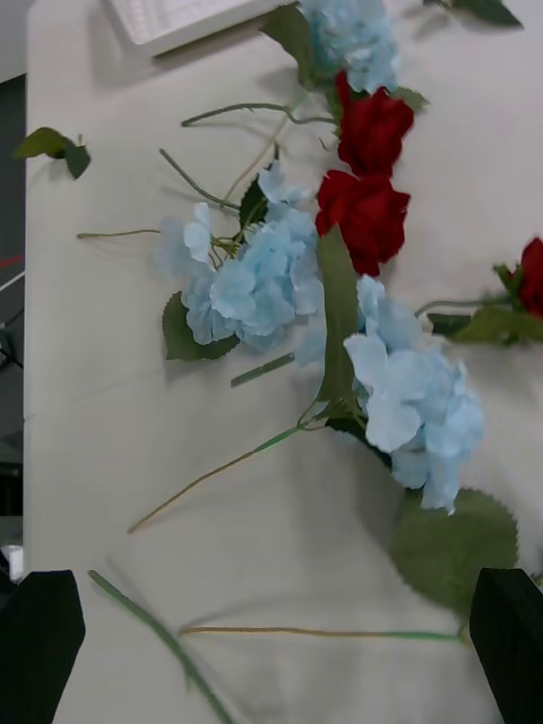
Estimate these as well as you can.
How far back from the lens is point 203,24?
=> 61.6 centimeters
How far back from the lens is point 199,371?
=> 42.0 centimeters
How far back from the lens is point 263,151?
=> 53.1 centimeters
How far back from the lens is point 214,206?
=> 50.8 centimeters
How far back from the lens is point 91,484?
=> 39.5 centimeters
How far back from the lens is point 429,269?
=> 41.4 centimeters
